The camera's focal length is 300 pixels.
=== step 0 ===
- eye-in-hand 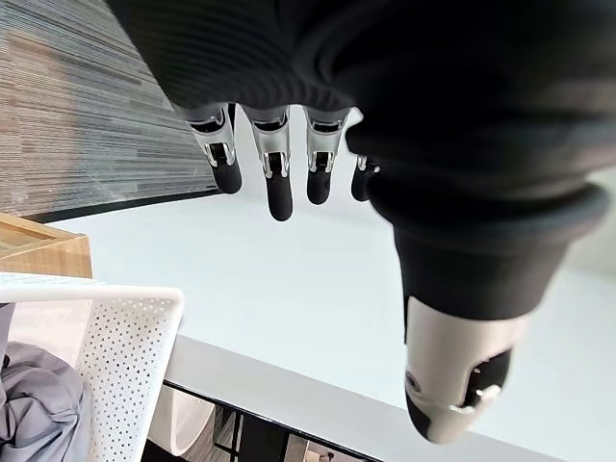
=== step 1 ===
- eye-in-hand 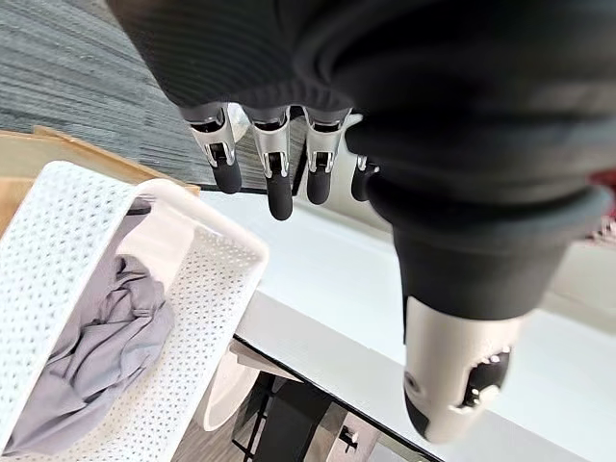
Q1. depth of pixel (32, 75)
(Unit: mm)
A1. ~520mm

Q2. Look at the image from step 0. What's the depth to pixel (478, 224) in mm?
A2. ~59mm

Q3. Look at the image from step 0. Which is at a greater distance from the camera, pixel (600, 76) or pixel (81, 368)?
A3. pixel (81, 368)

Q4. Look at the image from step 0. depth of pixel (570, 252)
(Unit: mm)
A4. ~1090mm

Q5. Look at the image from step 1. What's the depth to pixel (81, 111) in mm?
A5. ~601mm

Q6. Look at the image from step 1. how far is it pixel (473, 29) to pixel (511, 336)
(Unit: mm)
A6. ~69mm

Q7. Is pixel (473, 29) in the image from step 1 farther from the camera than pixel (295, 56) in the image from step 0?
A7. no

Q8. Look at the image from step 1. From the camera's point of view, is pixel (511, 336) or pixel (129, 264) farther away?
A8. pixel (129, 264)

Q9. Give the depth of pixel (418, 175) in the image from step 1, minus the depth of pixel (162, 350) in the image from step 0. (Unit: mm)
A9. -357mm

